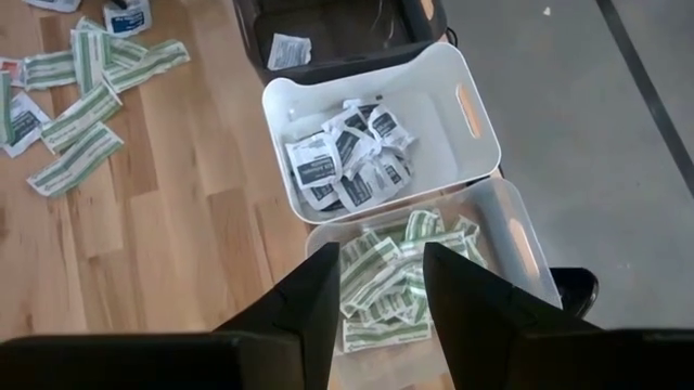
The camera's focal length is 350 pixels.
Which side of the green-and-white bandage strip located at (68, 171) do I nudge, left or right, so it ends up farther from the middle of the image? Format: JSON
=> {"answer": "right"}
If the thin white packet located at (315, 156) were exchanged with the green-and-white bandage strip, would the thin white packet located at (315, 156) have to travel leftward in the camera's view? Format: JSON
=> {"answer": "yes"}
